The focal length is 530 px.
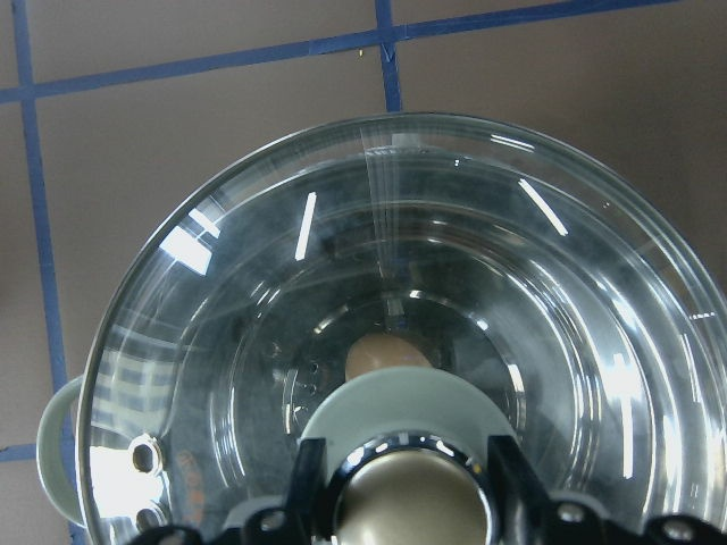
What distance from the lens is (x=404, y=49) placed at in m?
0.337

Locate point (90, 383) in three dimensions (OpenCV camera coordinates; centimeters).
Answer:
(-10.6, 4.3, 19.7)

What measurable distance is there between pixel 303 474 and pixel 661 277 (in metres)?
0.155

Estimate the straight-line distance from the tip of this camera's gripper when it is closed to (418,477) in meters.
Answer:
0.028

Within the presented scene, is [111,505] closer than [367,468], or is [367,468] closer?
[367,468]

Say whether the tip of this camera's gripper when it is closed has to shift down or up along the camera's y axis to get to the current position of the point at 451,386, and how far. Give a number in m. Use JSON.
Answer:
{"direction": "up", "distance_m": 0.024}

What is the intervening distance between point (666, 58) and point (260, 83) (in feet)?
0.847

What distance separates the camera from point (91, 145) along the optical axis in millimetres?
347

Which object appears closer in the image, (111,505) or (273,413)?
(111,505)

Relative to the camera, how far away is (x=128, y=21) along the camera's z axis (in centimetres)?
34.7

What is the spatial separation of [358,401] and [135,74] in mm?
297

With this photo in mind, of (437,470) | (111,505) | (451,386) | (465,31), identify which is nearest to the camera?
(437,470)

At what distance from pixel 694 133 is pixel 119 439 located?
35.8cm

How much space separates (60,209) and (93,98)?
0.077m

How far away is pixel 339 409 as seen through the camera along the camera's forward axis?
0.154m

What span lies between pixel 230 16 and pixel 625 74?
0.257 m

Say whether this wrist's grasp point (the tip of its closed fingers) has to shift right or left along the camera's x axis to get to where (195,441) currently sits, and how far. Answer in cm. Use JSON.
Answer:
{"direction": "left", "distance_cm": 8.8}

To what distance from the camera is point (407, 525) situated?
0.432 feet

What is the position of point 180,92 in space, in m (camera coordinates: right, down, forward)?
(-0.125, -0.116, 0.344)

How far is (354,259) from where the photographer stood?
267 mm

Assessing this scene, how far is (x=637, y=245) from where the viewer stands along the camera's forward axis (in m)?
0.205

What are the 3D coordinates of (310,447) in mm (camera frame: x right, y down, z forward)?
(-17, 50, 146)

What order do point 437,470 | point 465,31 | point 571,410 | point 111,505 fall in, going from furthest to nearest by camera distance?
1. point 465,31
2. point 571,410
3. point 111,505
4. point 437,470

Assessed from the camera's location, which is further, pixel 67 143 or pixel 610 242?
pixel 67 143

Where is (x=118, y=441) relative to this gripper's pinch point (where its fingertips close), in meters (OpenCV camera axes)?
(-0.108, 0.007, 0.043)

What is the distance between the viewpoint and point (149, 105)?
0.345 m

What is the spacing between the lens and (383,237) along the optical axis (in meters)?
0.258
